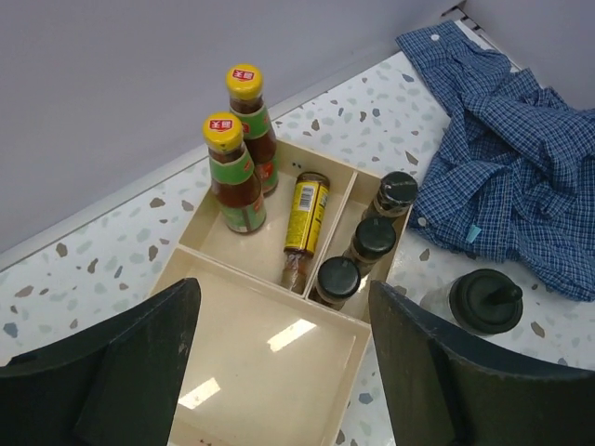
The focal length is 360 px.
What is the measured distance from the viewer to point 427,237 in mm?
458

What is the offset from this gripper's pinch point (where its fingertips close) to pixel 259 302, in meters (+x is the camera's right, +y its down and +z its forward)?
(-0.044, 0.068, 0.289)

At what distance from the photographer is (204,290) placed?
0.44 metres

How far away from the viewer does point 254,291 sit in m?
0.44

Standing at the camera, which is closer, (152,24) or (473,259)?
(152,24)

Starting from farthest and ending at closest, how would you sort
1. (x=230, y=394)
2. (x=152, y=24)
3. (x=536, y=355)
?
(x=536, y=355) → (x=230, y=394) → (x=152, y=24)

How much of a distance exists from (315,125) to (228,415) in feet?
1.30

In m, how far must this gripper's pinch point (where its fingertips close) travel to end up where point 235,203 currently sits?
0.24

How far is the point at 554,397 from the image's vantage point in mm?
45

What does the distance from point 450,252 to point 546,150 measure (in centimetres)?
16.7

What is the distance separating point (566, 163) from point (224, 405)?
1.625ft

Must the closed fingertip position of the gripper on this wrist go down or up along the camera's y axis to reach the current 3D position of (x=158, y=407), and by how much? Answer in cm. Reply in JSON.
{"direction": "down", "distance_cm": 2.8}

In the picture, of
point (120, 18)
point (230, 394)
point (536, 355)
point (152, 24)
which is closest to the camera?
point (120, 18)

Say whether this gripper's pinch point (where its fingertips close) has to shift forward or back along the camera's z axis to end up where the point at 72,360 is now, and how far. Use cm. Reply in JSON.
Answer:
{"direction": "back", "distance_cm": 8.0}

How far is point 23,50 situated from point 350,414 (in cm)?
46.7

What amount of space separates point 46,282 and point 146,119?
233mm

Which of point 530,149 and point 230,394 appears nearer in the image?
point 230,394

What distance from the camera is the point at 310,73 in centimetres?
55.5

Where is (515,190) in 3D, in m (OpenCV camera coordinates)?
(0.271, -0.046, 0.459)

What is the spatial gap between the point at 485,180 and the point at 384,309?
1.190 feet

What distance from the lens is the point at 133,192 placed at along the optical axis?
49.0cm

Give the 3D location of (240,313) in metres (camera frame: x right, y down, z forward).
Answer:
(-0.075, 0.104, 0.430)

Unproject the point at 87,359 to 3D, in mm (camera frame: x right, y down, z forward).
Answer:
(-42, 26, 70)

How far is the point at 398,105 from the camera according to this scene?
1.824ft

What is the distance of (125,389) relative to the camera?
8.4 cm

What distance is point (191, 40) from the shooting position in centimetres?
38.8

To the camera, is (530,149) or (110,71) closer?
(110,71)
